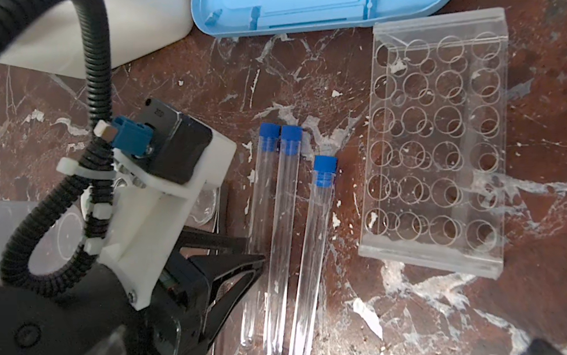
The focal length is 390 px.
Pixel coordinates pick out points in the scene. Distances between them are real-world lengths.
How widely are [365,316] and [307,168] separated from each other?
0.10 meters

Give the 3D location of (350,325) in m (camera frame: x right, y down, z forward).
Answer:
(0.047, 0.091, 0.272)

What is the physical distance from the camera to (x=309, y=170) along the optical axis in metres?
0.30

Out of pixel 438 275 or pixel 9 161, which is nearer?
pixel 438 275

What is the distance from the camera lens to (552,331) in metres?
0.21

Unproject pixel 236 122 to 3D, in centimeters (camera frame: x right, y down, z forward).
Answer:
(-3.9, -4.6, 34.2)

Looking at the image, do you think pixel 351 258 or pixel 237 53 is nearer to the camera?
pixel 351 258

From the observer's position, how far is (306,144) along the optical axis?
11.82 inches

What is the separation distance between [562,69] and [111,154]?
0.790ft

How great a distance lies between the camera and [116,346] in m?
0.10

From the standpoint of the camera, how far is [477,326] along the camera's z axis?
0.746 ft

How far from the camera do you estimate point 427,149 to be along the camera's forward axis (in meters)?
0.24

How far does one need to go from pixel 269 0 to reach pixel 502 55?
191 millimetres

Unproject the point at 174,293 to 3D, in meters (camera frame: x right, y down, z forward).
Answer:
(-0.054, 0.054, 0.214)

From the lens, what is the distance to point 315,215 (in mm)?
292

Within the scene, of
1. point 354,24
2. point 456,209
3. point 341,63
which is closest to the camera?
point 456,209

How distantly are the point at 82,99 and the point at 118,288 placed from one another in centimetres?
33.8

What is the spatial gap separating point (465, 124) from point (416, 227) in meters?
0.07

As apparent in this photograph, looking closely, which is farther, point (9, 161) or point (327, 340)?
point (9, 161)

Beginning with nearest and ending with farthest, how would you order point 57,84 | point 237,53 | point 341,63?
point 341,63, point 237,53, point 57,84

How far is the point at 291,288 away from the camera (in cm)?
30.0

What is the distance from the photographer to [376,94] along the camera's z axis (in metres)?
0.27

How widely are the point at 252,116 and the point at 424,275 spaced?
7.01 inches
